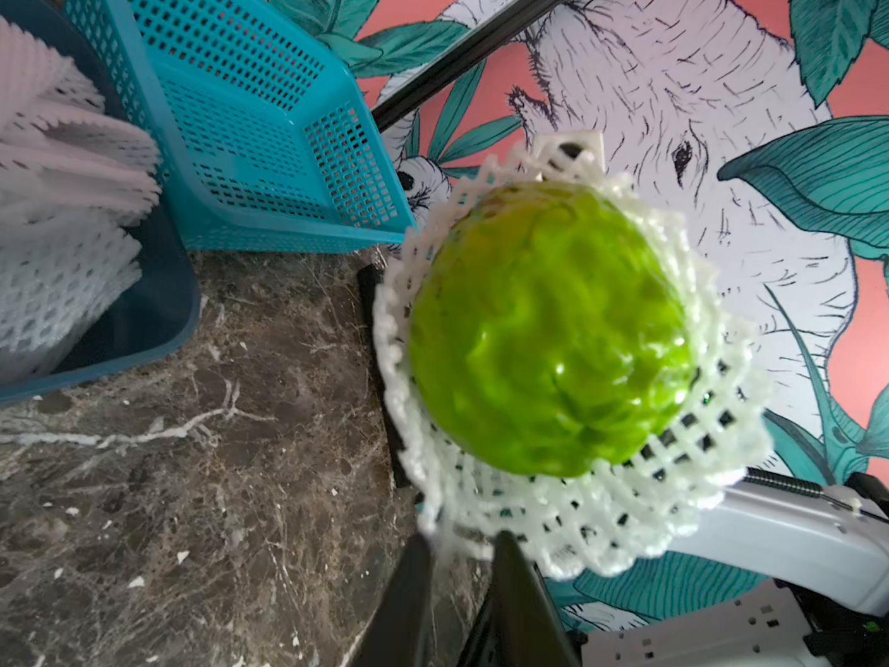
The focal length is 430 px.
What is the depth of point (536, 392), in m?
0.09
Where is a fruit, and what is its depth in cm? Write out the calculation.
Position in the image: (551, 356)
Edges: (448, 236), (648, 436)
Apparent size = √((648 − 448)² + (436 − 236)²) = 283 px
Actual size ≈ 6.1 cm
Depth = focal length × actual size ÷ apparent size = 430 × 6.1 ÷ 283 = 9.3 cm
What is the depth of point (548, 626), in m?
0.07
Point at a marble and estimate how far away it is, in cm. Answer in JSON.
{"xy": [143, 535], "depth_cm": 26.6}
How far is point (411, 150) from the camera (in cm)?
79.2
